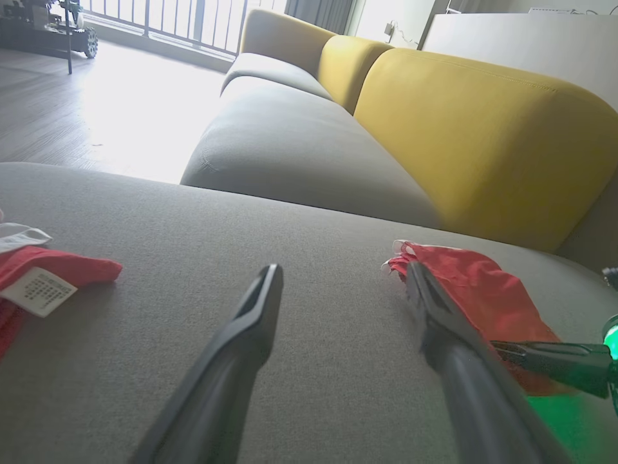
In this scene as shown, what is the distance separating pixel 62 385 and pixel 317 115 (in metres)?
1.056

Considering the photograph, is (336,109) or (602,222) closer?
(602,222)

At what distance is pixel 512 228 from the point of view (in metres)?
0.696

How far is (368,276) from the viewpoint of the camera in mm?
337

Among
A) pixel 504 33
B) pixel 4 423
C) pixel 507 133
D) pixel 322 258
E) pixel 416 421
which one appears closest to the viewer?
pixel 4 423

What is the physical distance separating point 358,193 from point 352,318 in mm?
435

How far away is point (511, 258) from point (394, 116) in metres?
0.814

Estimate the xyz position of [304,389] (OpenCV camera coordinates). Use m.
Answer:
(-0.003, 0.109, 0.214)

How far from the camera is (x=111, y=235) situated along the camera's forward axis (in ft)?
1.009

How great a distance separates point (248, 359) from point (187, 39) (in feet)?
13.563

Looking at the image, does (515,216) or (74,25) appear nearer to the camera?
(515,216)

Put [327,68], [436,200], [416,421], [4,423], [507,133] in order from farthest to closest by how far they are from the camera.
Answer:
[327,68]
[436,200]
[507,133]
[416,421]
[4,423]

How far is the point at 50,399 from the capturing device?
17.9 centimetres

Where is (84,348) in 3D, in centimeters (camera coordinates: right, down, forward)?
(-14.2, 7.4, 20.7)

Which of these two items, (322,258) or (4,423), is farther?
(322,258)

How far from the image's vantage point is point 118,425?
0.175 meters

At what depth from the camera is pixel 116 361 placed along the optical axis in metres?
0.205

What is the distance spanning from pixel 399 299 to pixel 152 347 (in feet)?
0.724

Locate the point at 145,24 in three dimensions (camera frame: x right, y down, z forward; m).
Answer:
(-1.633, -2.076, 3.343)

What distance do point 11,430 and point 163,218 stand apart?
0.222 meters

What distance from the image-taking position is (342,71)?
187.3 cm

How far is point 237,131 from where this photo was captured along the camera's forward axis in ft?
2.450

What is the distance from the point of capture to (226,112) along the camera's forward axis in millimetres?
897
